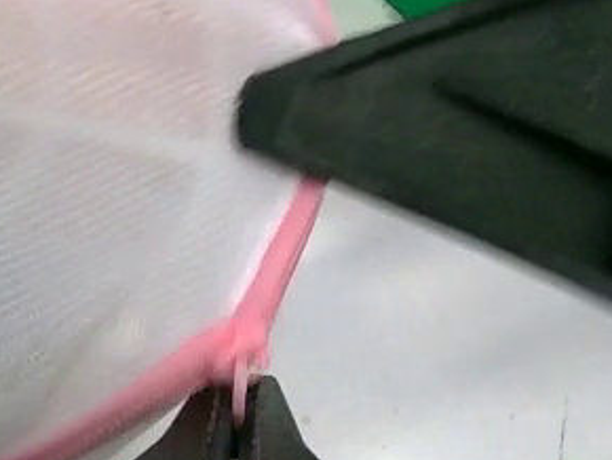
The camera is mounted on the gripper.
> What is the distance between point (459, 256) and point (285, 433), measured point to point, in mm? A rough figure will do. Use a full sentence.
A straight line from point (459, 256) to point (285, 433) would be 340 mm long.
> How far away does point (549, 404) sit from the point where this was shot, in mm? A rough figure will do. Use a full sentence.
Looking through the camera, point (549, 404) is about 452 mm away.
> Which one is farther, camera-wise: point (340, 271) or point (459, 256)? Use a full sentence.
Of the pair point (340, 271) and point (459, 256), the one farther out is point (459, 256).
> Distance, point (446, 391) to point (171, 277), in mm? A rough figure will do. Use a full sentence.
Measured point to point, point (446, 391) and point (171, 277) are 276 mm apart.
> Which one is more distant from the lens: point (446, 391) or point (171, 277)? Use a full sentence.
Between point (446, 391) and point (171, 277), the object deeper in the scene is point (446, 391).
